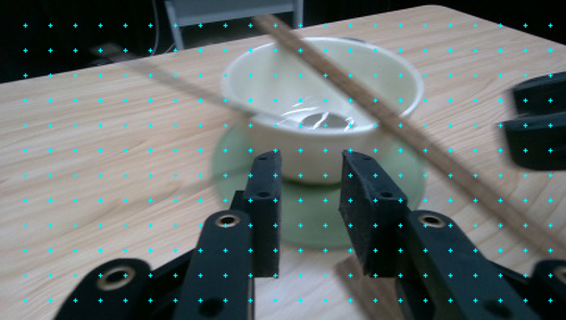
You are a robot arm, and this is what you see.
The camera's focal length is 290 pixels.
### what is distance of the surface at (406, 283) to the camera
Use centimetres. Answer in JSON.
{"answer_cm": 7.2}

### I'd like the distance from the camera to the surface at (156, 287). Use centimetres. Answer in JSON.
{"answer_cm": 6.0}

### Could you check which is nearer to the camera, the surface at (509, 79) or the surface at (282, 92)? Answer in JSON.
{"answer": "surface at (282, 92)"}

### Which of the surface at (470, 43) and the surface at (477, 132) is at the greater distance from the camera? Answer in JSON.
{"answer": "surface at (470, 43)"}

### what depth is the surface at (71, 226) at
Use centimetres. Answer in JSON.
{"answer_cm": 25.6}

